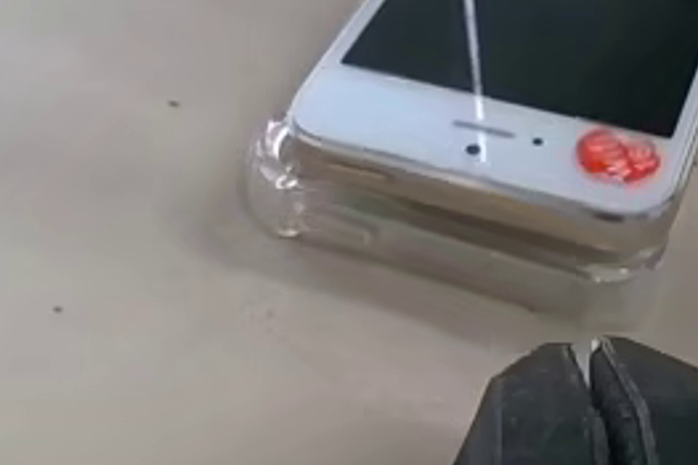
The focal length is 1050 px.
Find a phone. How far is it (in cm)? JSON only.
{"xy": [524, 78], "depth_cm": 15.3}
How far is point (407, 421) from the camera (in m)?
0.124
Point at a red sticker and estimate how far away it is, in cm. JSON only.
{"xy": [617, 158], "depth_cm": 14.4}
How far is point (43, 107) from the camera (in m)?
0.153
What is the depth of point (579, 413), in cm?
7.7
